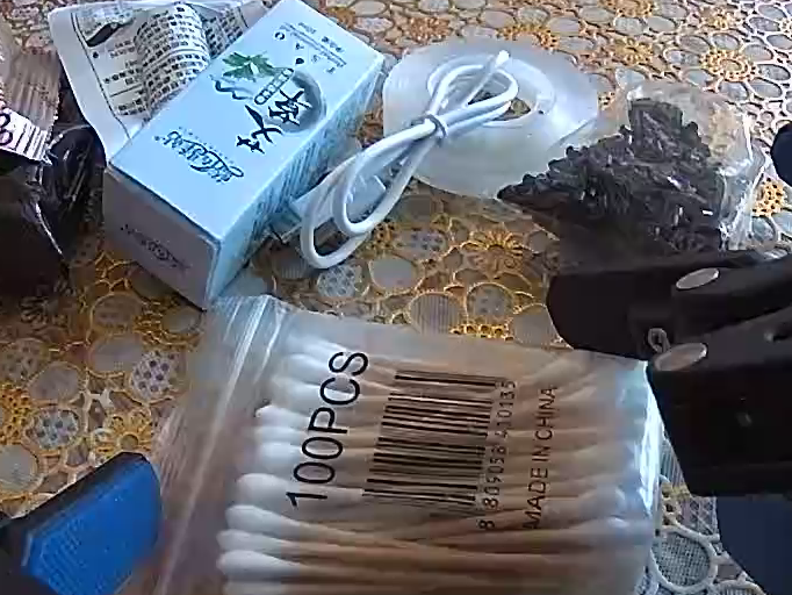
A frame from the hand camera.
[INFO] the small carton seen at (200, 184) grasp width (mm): 36
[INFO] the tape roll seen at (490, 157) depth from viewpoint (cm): 23
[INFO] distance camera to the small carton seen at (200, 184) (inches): 7
